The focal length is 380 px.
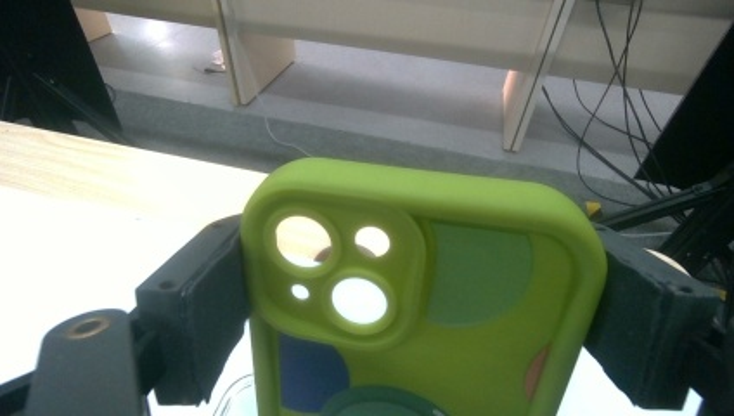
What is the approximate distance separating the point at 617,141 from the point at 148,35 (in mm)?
2569

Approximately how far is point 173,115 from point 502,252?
1.827 meters

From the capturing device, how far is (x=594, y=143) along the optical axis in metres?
1.567

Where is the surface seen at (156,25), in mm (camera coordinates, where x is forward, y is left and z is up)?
(2356, 1328, 1157)

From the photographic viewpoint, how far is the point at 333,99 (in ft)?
5.774

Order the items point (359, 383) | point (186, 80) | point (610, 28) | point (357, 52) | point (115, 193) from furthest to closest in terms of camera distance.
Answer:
1. point (357, 52)
2. point (186, 80)
3. point (610, 28)
4. point (115, 193)
5. point (359, 383)

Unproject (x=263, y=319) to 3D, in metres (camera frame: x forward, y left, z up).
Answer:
(0.090, 0.025, -0.027)

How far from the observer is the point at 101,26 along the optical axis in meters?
2.179

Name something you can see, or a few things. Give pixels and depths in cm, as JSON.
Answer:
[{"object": "lime-green phone case", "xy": [433, 293], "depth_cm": 8.2}]

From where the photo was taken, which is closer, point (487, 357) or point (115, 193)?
point (487, 357)

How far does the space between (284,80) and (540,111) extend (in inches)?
49.00

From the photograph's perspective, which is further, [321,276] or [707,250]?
[707,250]

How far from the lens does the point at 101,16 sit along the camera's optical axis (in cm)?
217.0

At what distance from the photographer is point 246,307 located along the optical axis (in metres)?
0.088

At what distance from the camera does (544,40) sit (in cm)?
121.2

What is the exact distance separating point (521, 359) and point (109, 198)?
1.127 ft

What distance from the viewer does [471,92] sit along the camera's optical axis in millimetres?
1890

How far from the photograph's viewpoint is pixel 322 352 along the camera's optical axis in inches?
3.59
